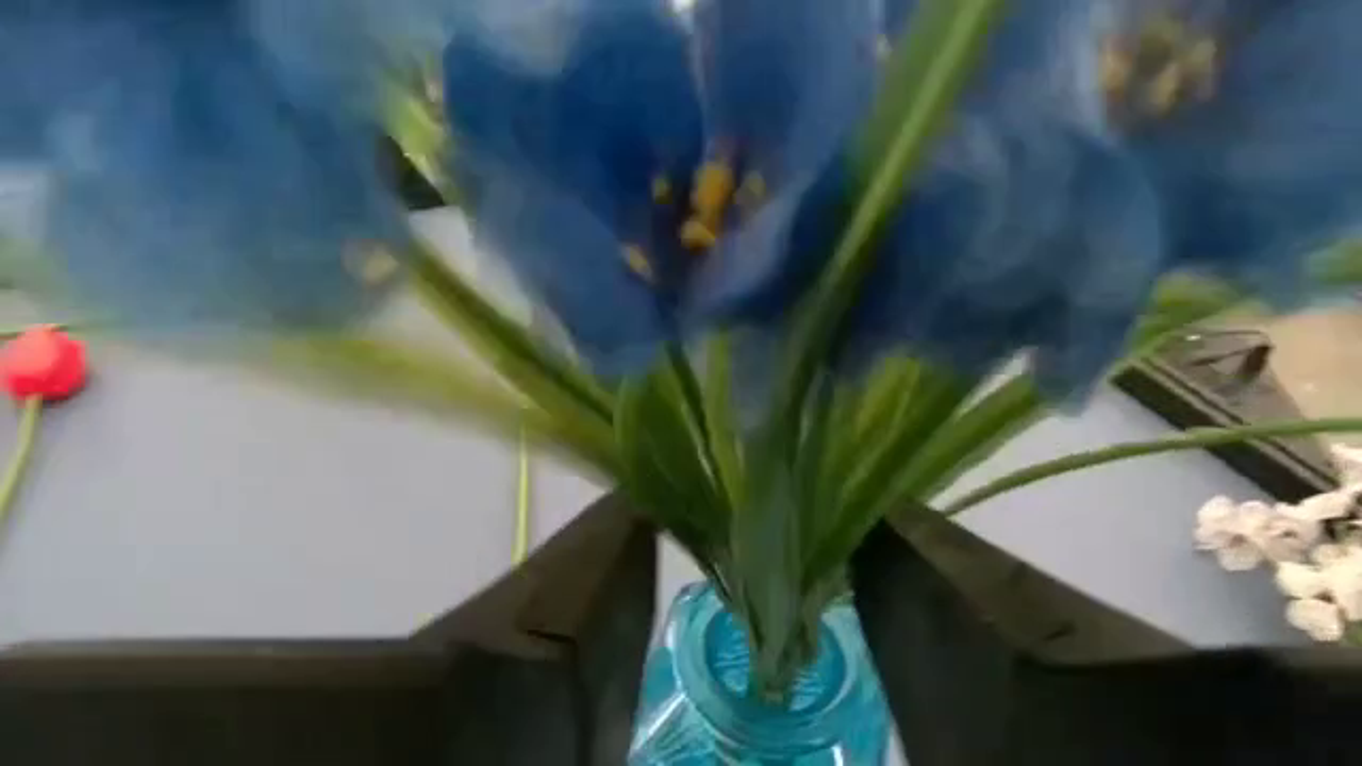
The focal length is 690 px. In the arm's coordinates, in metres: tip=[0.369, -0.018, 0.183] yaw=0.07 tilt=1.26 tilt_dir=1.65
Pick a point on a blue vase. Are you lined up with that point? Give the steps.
Blue vase: at (703, 724)
Going straight down, the gripper lands at: (747, 696)
Offset right in the picture ≈ -0.009 m
Offset up in the picture ≈ -0.002 m
Picture right, in the arm's axes = (cos(yaw), sin(yaw)) = (cos(0.07), sin(0.07)) = (0.998, 0.070)
Picture up, in the arm's axes = (-sin(yaw), cos(yaw)) = (-0.070, 0.998)
Move = offset right × picture right + offset up × picture up = -0.009 × (0.998, 0.070) + (-0.002) × (-0.070, 0.998) = (-0.009, -0.003) m
Goal = tip + move = (0.369, -0.018) + (-0.009, -0.003) = (0.360, -0.021) m
Distance to move = √((-0.009)² + (-0.003)²) = 0.009 m
Lined up (within 0.02 m)? 0.009 < 0.02, so yes
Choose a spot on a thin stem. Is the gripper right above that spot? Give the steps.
Thin stem: at (1203, 437)
Going straight down, the gripper lands at: (747, 696)
Offset right in the picture ≈ 0.272 m
Offset up in the picture ≈ 0.208 m
Picture right, in the arm's axes = (cos(yaw), sin(yaw)) = (cos(0.07), sin(0.07)) = (0.998, 0.070)
Picture up, in the arm's axes = (-sin(yaw), cos(yaw)) = (-0.070, 0.998)
Move = offset right × picture right + offset up × picture up = 0.272 × (0.998, 0.070) + 0.208 × (-0.070, 0.998) = (0.257, 0.227) m
Goal = tip + move = (0.369, -0.018) + (0.257, 0.227) = (0.626, 0.209) m
Distance to move = √(0.257² + 0.227²) = 0.343 m
Lined up (within 0.02 m)? 0.343 ≥ 0.02, so no
